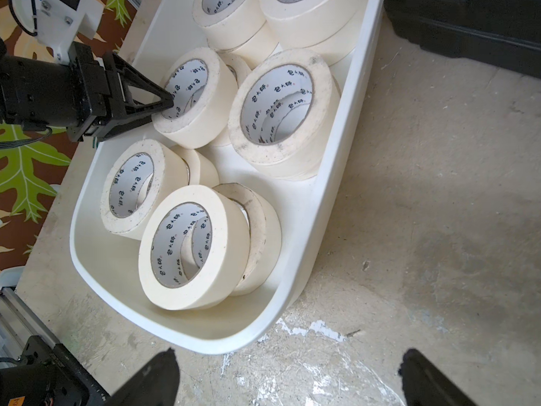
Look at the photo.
Query: Ranked by vertical place in the image, with rank 1 nearest the top edge, which of the larger-looking roll at [303, 19] or the tape roll at [283, 111] has the lower-numbered rank?
Result: the larger-looking roll
Query: Tearing strips off a print of this image starting at its top, which of the larger-looking roll at [303, 19] or the tape roll at [283, 111] is torn away first?
Result: the larger-looking roll
